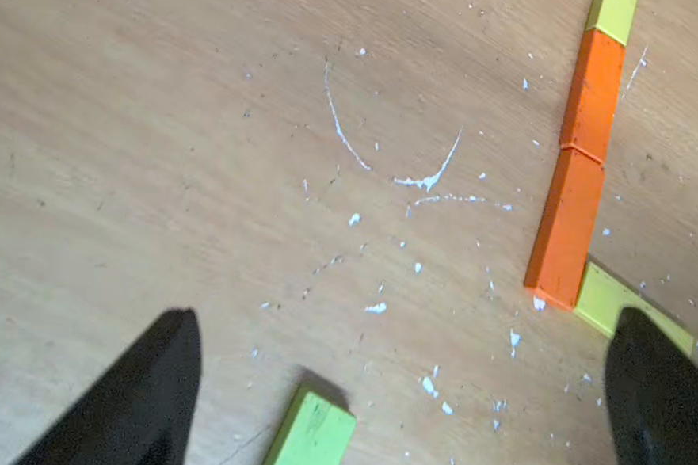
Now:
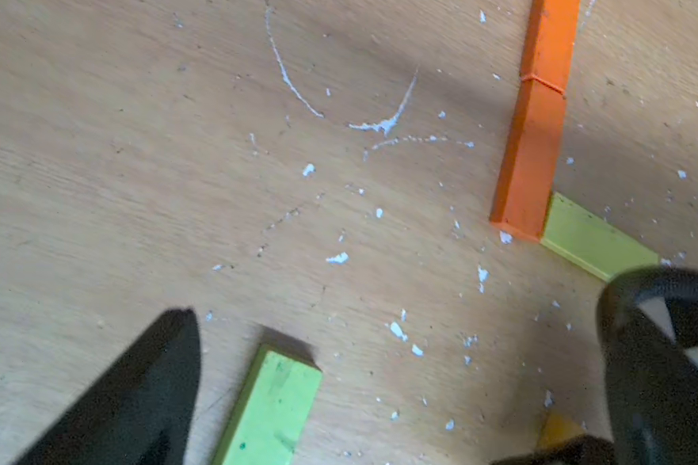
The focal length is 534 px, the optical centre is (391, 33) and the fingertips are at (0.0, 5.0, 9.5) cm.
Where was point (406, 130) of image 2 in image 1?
[448, 188]
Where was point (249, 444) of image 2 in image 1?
out of view
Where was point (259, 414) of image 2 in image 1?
[295, 454]
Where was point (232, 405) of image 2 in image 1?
[270, 441]
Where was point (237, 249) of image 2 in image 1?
[284, 290]
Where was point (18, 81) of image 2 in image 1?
[107, 117]
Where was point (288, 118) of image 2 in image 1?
[339, 168]
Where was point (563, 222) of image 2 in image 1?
[597, 293]
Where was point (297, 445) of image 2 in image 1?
out of view
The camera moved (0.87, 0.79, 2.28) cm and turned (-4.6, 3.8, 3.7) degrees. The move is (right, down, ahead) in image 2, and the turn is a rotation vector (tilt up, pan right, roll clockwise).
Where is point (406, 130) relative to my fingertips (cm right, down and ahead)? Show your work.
In image 1: (448, 188)
Lens distortion: small, but non-square pixels can throw off triangulation
Depth ~ 31.4 cm
Right of the camera ~ 0.9 cm
Down from the camera ~ 5.3 cm
From the fingertips = (right, down, depth) - fingertips = (0.9, 5.3, 31.4) - (0.0, 5.0, 9.5) = (0.9, 0.3, 21.9) cm
Between the fingers? no
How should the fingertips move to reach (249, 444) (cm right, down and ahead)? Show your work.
In image 1: out of view, so can't triangulate
Depth ~ 23.2 cm
Right of the camera ~ -6.2 cm
Down from the camera ~ 16.8 cm
From the fingertips = (right, down, depth) - fingertips = (-6.2, 16.8, 23.2) - (0.0, 5.0, 9.5) = (-6.2, 11.8, 13.7) cm
Between the fingers? no
